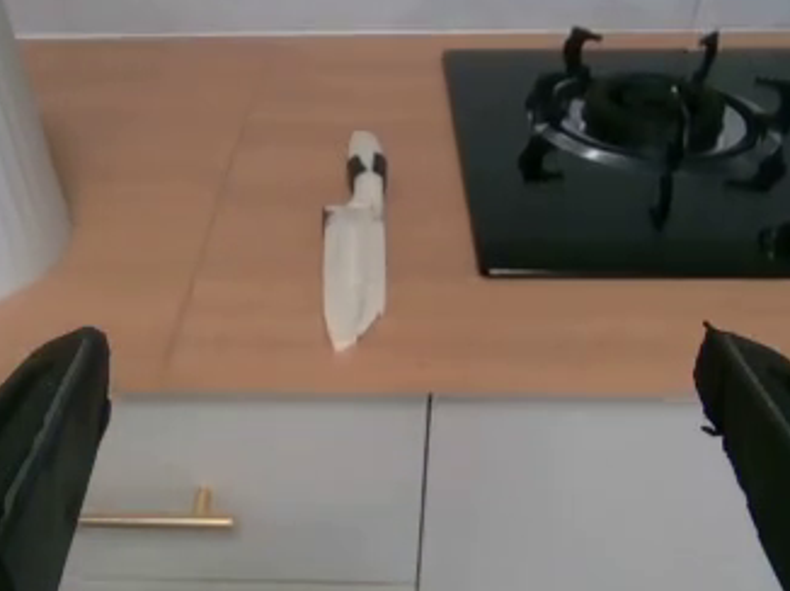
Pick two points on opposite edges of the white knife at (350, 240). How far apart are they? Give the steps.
Actual span: about 3.8 cm
Endpoints: (325, 240), (383, 241)
Span in pixels = sqrt((383 - 325)^2 + (241 - 240)^2) = 58 px
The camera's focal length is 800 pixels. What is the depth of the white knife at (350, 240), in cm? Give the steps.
Depth = focal length * actual span / span in pixels = 800 * 3.8 / 58 = 52.4 cm
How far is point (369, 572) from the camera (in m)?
0.596
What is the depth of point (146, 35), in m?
0.910
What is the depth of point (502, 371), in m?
0.442
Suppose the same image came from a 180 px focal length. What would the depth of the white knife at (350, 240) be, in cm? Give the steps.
Depth = focal length * actual span / span in pixels = 180 * 3.8 / 58 = 11.8 cm
